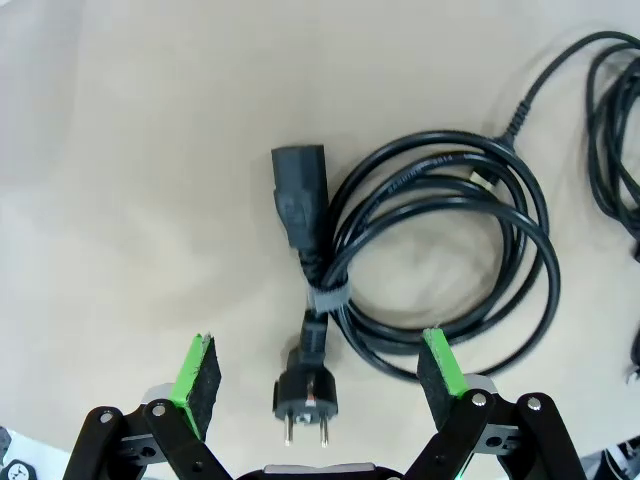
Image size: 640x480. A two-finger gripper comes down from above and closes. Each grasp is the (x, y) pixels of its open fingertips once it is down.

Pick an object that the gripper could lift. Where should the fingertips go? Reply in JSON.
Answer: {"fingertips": [[432, 222], [492, 113]]}

